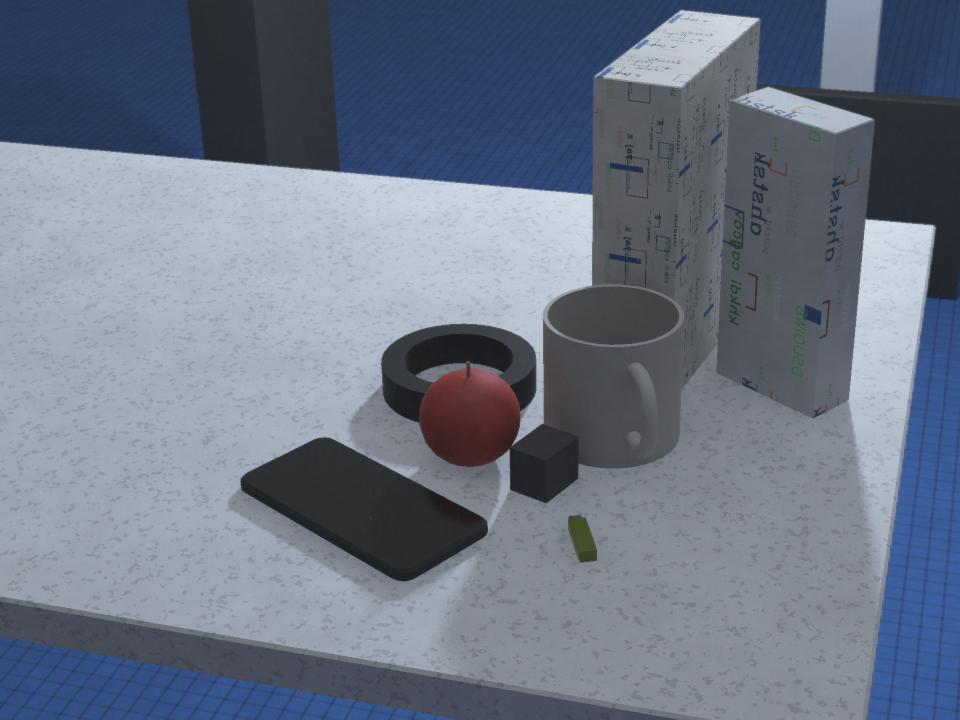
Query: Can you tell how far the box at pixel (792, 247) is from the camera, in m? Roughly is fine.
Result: 1.07
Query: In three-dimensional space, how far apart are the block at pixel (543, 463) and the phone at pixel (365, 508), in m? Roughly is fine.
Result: 0.11
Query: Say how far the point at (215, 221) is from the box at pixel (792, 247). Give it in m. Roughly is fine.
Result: 0.57
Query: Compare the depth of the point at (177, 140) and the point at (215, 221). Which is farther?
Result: point at (177, 140)
